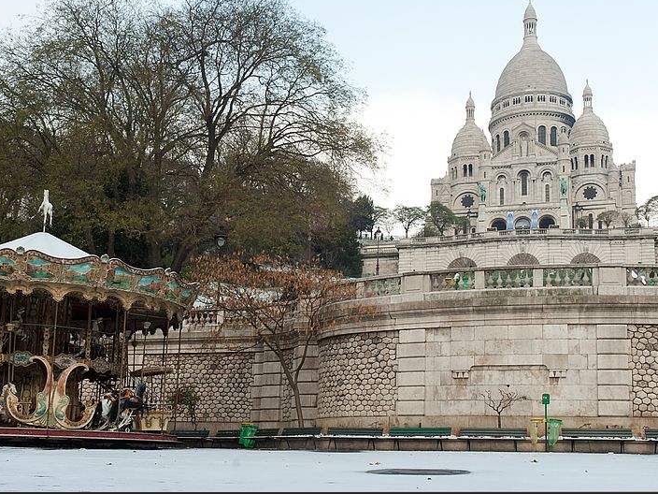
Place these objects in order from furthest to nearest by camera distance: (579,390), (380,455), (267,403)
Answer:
(267,403)
(579,390)
(380,455)

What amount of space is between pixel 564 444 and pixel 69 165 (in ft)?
64.2

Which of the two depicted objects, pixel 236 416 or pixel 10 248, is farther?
pixel 236 416

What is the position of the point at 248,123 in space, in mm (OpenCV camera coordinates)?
(-3153, -4792, 40101)

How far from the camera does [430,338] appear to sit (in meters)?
30.5

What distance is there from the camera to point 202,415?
3803 cm

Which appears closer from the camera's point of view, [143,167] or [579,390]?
[579,390]

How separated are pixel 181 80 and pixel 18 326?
1290 centimetres

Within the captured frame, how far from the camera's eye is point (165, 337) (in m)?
31.7

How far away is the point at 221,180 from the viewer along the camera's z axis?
36.5m

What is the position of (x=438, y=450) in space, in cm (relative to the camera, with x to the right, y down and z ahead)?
(298, 552, 2798)

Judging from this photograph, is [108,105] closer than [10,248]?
No

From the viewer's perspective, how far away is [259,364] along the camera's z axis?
3676 cm

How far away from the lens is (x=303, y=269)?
3464 centimetres

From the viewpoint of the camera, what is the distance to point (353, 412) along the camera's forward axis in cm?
3151

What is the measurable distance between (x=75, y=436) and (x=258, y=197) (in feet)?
41.9

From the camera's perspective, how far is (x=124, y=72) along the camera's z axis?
3782 centimetres

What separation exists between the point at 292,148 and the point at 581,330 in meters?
14.6

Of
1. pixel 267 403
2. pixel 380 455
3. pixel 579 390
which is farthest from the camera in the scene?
pixel 267 403

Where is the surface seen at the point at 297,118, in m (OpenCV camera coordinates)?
(-1.19, -4.88, 39.10)

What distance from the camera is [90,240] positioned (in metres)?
38.1

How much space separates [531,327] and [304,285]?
7.64 meters

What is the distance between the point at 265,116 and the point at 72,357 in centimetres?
1396
